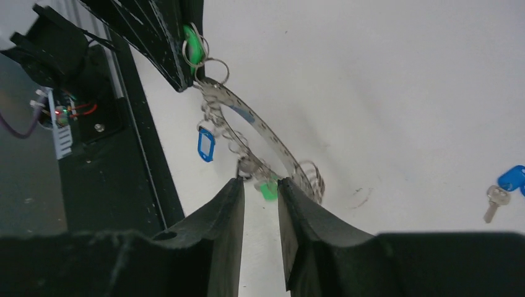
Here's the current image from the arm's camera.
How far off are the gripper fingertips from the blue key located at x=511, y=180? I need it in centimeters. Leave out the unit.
39.2
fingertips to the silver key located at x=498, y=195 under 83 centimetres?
Yes
